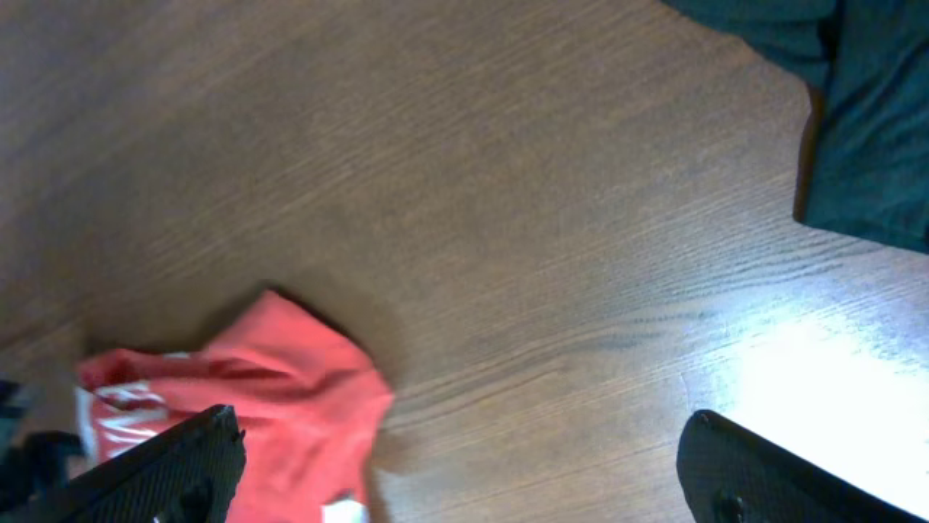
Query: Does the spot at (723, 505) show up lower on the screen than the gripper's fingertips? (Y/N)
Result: Y
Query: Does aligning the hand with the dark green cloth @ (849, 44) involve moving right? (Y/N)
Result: Y
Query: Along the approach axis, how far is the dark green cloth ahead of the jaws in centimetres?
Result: 19.7
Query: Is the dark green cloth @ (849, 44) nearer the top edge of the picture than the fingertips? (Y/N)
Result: Y
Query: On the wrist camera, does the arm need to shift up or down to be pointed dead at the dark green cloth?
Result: up
